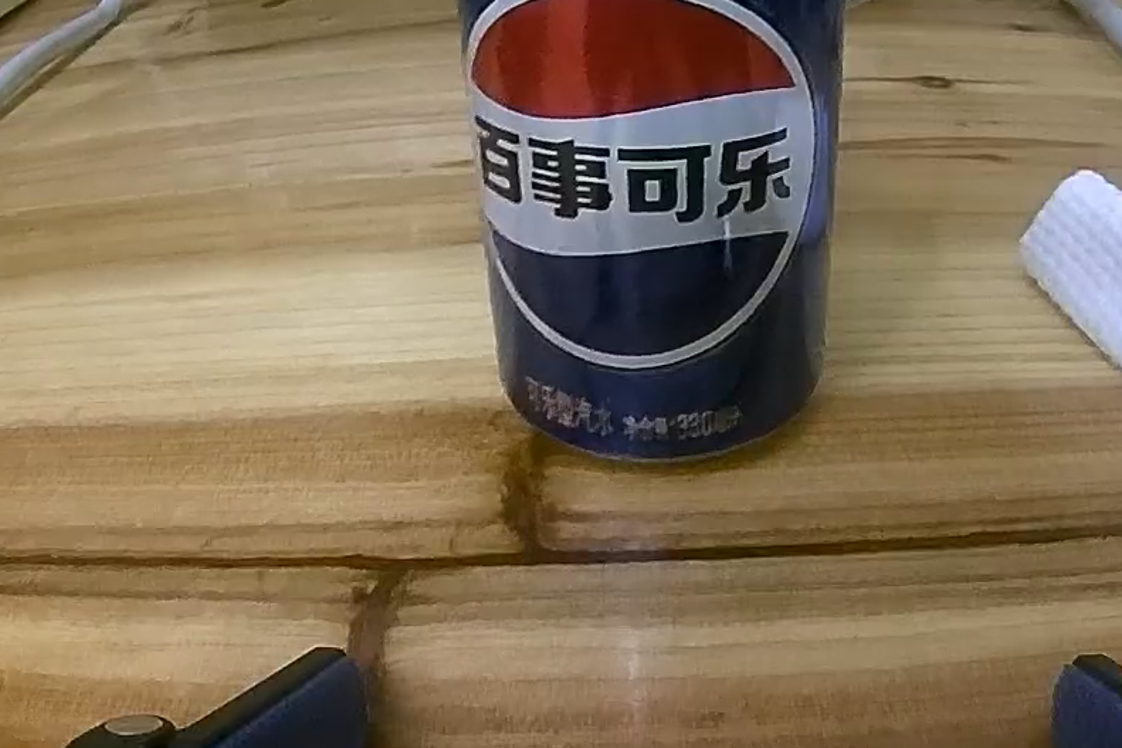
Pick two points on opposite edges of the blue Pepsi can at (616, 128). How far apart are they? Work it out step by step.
Actual span ≈ 5.8 cm
Opposite edges: (474, 128), (837, 128)
Span in the image = 837 − 474 = 363 px
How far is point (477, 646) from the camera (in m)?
0.164
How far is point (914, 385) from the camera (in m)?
0.220
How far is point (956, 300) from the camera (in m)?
0.246
